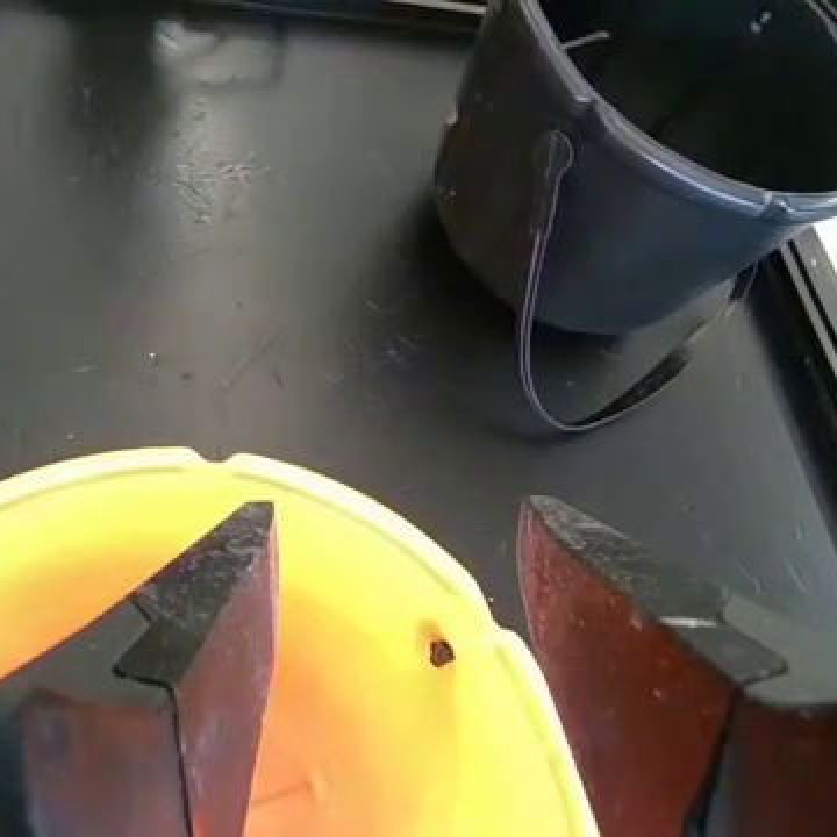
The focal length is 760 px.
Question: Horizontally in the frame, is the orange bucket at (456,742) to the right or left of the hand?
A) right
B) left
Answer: A

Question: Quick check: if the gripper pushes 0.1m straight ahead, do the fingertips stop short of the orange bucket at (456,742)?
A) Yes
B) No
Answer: B

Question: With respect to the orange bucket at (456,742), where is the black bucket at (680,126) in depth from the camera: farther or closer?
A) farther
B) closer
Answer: A

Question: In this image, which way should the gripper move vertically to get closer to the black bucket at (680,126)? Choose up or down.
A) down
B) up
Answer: B

